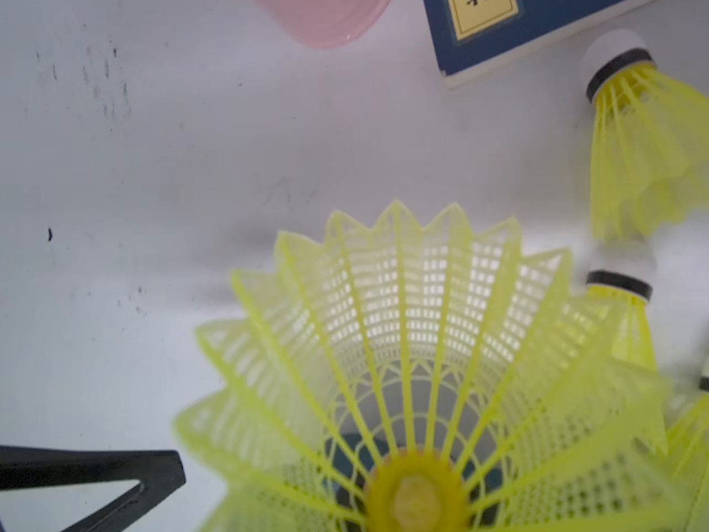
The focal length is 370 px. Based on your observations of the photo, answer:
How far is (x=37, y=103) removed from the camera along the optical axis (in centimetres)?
35.9

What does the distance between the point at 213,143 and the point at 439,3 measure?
16.8cm

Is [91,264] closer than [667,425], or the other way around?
[667,425]

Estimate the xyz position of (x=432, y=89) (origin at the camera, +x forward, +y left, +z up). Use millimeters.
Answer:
(201, -43, 89)

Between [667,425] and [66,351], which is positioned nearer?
[667,425]

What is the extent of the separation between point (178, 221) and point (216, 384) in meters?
0.114

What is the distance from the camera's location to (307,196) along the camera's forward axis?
0.790ft

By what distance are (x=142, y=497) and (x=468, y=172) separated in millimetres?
205

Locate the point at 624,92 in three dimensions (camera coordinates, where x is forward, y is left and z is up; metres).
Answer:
(0.135, -0.106, 0.064)

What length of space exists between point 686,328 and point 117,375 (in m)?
0.396

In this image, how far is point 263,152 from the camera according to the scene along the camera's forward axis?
25.5 centimetres

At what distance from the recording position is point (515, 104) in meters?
0.182

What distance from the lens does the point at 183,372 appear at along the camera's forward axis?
0.986ft

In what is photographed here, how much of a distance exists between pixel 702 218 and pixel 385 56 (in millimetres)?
176

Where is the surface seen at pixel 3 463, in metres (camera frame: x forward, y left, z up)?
(0.154, 0.127, -0.068)

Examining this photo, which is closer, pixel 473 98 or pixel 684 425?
pixel 684 425

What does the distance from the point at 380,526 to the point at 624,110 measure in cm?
16.5

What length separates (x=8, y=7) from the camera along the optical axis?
1.211ft

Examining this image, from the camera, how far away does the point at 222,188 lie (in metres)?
0.272

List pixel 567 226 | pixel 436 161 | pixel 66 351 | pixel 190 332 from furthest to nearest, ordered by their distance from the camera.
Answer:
pixel 66 351 > pixel 190 332 > pixel 436 161 > pixel 567 226

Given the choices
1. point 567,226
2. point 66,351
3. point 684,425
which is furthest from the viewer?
point 66,351

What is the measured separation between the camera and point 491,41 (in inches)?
6.94

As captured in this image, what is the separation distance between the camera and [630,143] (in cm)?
13.2
